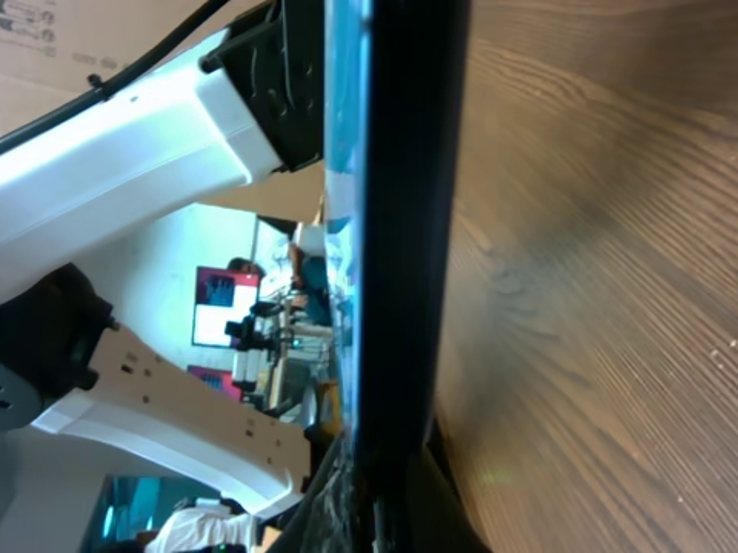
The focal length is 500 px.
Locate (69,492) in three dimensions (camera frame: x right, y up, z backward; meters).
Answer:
(-2.503, -1.813, -4.287)

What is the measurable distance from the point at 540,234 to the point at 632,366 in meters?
0.138

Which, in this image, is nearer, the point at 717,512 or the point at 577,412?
the point at 717,512

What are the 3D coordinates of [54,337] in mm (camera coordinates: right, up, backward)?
(-183, -35, -298)

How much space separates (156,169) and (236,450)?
230 mm

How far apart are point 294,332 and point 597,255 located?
2.866 meters

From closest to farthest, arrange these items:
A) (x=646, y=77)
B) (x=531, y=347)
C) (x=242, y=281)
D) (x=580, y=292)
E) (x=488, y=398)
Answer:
(x=646, y=77) < (x=580, y=292) < (x=531, y=347) < (x=488, y=398) < (x=242, y=281)

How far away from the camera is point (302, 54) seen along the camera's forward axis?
194 mm

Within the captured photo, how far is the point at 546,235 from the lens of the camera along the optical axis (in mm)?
374

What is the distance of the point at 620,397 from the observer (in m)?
0.279

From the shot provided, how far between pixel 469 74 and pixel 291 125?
0.422 metres

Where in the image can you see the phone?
[398,231]

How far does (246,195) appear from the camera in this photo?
83.3 centimetres

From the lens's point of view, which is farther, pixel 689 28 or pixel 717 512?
pixel 689 28

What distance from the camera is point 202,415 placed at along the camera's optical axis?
14.39 inches

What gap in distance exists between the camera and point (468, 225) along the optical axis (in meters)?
0.520

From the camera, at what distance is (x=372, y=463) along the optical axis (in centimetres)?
6.8

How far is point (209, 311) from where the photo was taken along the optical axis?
10.986 ft
